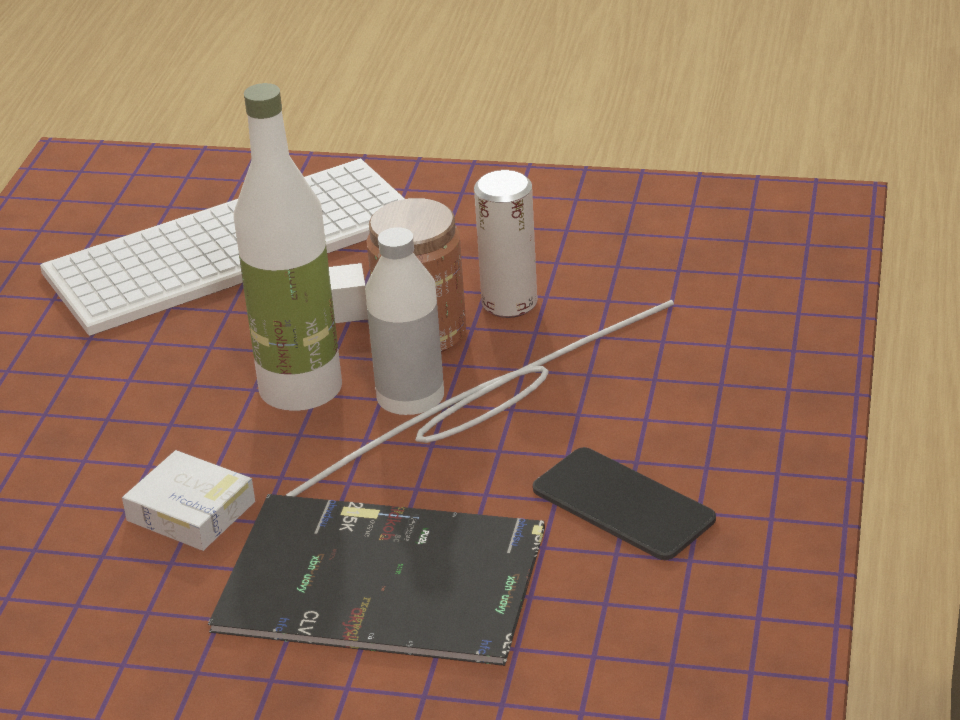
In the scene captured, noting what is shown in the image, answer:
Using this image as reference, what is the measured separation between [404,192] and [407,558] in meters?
0.586

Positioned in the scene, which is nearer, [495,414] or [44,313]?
[495,414]

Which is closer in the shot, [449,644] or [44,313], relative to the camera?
[449,644]

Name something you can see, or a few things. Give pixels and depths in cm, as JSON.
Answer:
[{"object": "bottle", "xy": [404, 328], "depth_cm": 178.7}, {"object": "keyboard", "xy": [198, 253], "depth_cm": 204.5}]

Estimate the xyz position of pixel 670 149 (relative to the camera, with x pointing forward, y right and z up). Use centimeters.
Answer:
(358.4, 32.9, 36.4)

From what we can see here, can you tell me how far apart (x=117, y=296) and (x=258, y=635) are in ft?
1.627

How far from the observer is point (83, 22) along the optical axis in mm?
4115

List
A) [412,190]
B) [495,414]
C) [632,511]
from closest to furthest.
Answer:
[632,511] → [495,414] → [412,190]

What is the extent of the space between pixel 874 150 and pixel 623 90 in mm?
487

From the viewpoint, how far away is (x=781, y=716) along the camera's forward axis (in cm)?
151.9

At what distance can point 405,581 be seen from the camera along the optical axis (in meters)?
1.648

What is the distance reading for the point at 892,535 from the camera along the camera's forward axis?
2.737m

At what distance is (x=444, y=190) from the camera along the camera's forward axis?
7.054 ft

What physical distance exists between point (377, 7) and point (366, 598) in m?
2.618

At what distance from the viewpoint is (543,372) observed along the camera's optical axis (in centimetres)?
187.2

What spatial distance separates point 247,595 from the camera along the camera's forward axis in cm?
164.5

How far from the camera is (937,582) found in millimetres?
2659

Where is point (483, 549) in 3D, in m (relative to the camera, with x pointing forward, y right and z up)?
(1.674, 0.003, -0.153)
